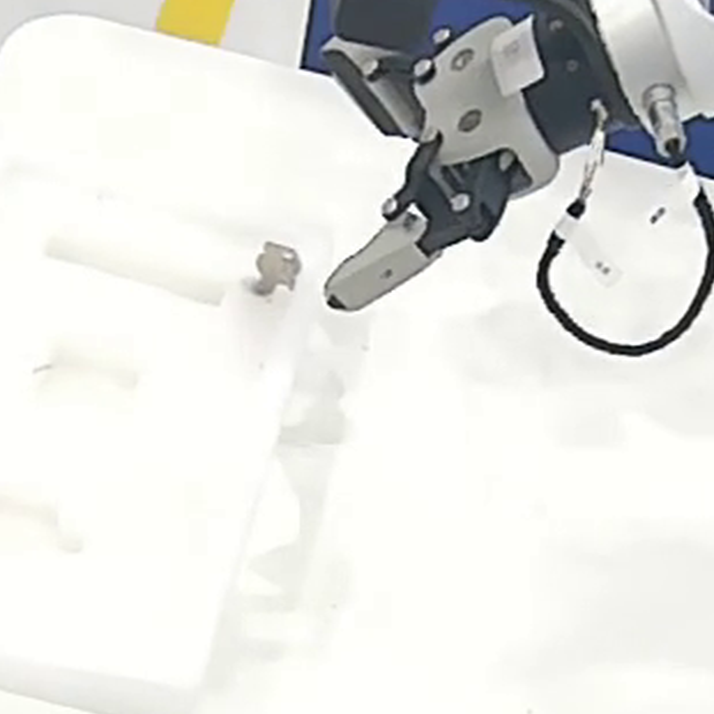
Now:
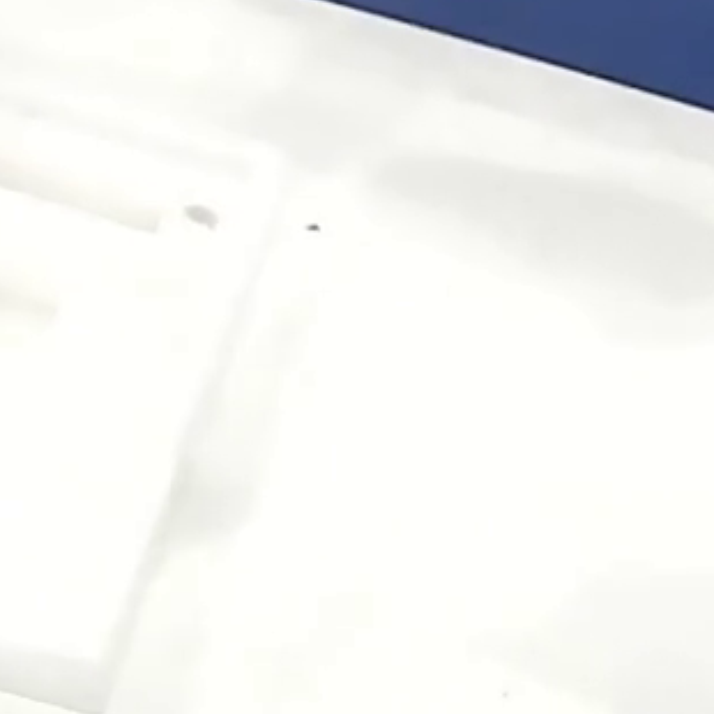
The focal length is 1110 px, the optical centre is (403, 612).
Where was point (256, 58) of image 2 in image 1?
[298, 141]
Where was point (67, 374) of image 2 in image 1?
[145, 434]
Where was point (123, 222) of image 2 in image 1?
[186, 295]
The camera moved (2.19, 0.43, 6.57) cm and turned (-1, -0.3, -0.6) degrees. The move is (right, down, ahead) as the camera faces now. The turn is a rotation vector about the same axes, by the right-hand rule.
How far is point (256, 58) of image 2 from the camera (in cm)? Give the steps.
Match in image 1: (298, 141)
Lens distortion: too large to triangulate
Depth: about 64.5 cm
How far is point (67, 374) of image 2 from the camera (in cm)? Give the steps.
Match in image 1: (145, 434)
Lens distortion: small
Without the rotation = (145, 434) rotated by (1, 0.3, 0.6) degrees = (152, 412)
Disparity in x = 152 - 67 = 85 px
Pixels from centre = 152 - 403 = -251 px
Depth = (focal length * move right - pixels from centre * move ahead) / disparity = (1110 * 2.19 - (-251) * 6.57) / 85 = (2430.9 - (-1649.07)) / 85 = 4079.97 / 85 = 48.0 cm
